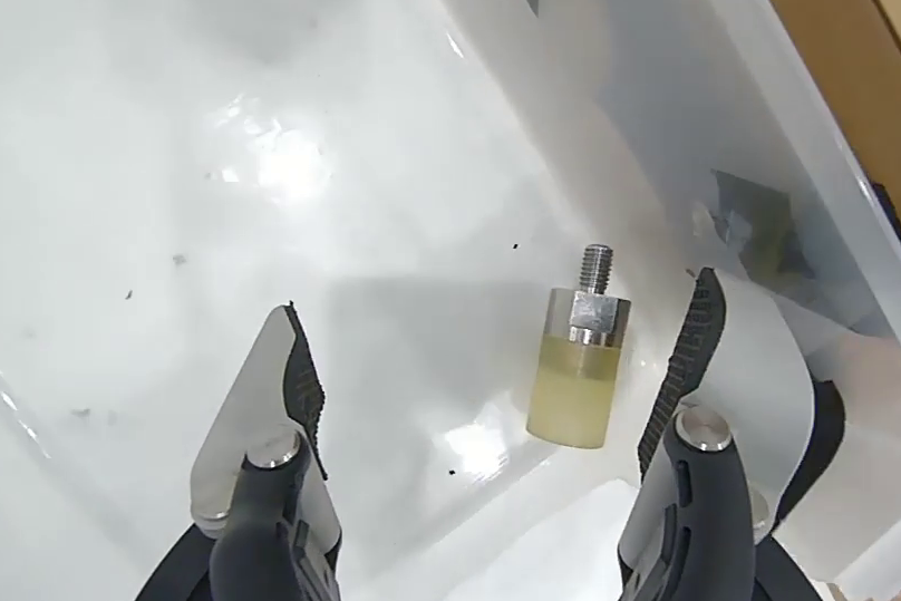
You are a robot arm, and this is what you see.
| object width the stud near [579, 375] | 2.3 cm |
| the stud near [579, 375] actual length | 6.1 cm |
| viewer distance to the stud near [579, 375] | 15.7 cm |
